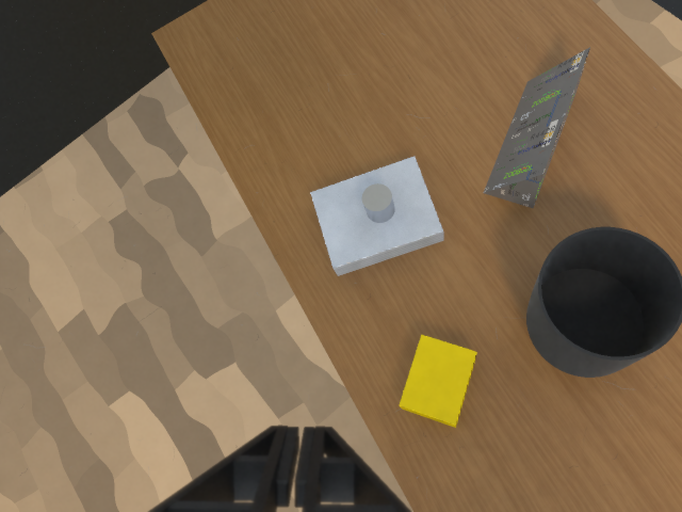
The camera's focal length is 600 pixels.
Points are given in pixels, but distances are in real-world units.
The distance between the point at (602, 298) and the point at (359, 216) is 19.0 centimeters.
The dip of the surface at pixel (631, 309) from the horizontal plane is 0 deg.
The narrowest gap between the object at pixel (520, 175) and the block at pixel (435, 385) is 12.8 centimeters.
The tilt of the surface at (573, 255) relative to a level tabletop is 89 deg.
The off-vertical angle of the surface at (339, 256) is 90 deg.
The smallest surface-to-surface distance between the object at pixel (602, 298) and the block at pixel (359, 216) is 7.8 centimeters.
